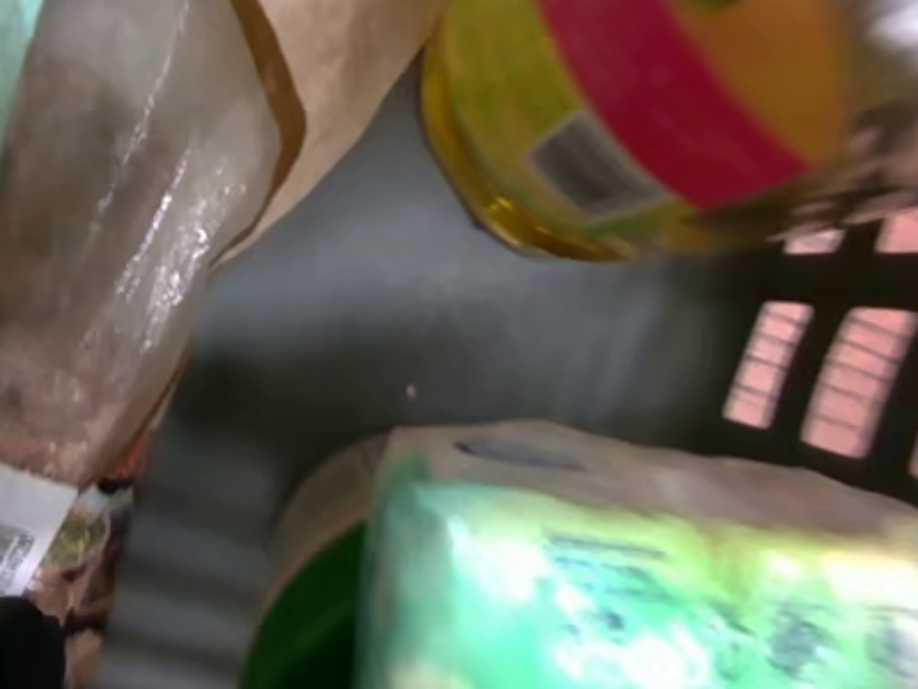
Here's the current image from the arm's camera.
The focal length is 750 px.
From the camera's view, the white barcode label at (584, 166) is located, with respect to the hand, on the right.
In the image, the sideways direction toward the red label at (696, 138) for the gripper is right.
